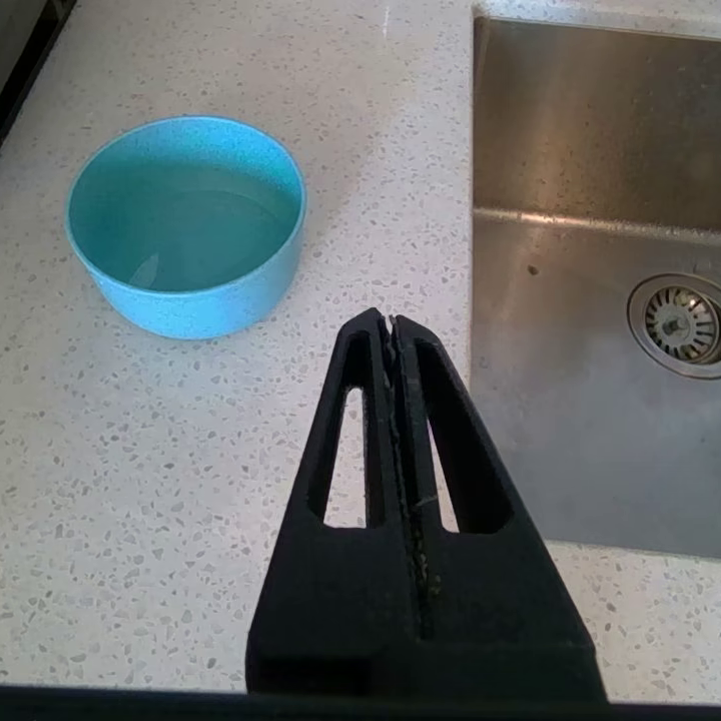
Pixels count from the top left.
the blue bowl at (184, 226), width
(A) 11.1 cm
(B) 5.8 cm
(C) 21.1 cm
(A)
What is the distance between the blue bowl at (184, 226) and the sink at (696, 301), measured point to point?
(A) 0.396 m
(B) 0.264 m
(A)
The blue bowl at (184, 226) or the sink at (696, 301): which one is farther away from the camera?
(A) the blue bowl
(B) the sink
(B)
